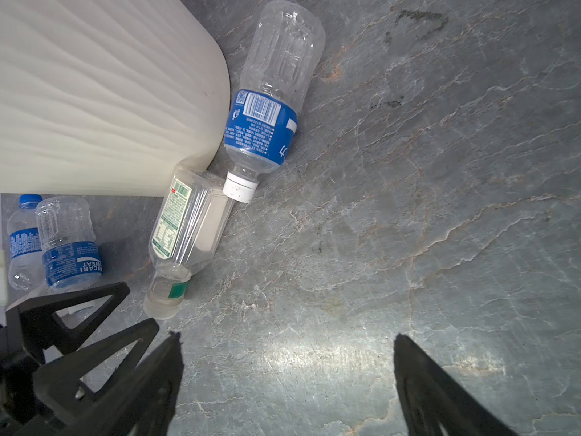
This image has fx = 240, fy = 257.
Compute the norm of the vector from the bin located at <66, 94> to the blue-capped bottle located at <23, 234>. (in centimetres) 40.6
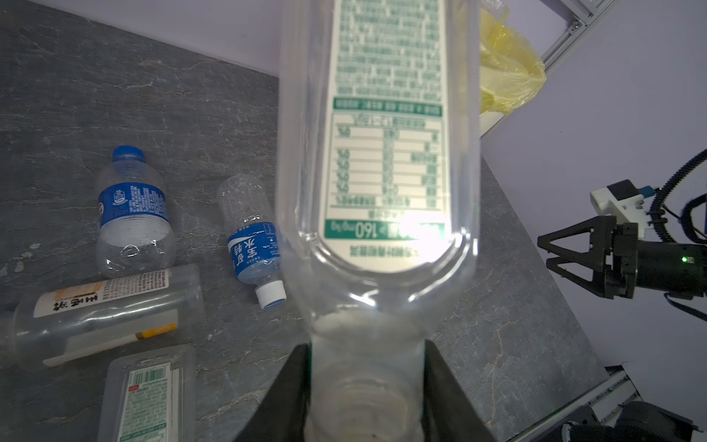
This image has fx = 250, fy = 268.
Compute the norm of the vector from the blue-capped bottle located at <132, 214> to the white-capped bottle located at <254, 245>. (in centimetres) 12.0
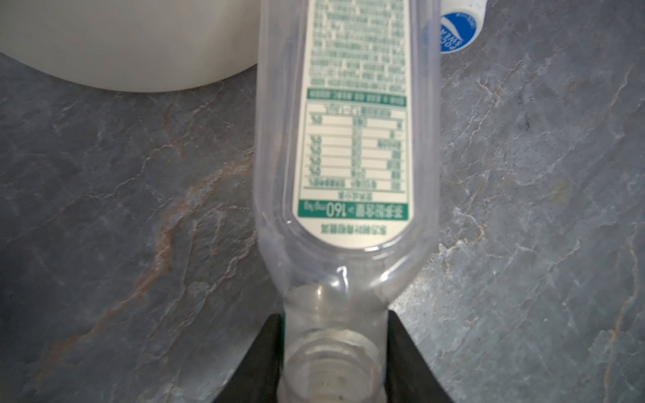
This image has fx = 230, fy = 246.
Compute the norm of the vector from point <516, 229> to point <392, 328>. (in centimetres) 13.4
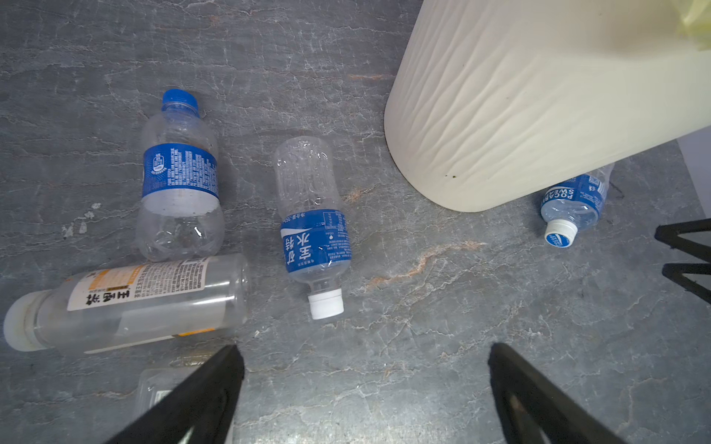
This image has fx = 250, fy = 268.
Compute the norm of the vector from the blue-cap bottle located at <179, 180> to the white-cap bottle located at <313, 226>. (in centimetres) 11.7
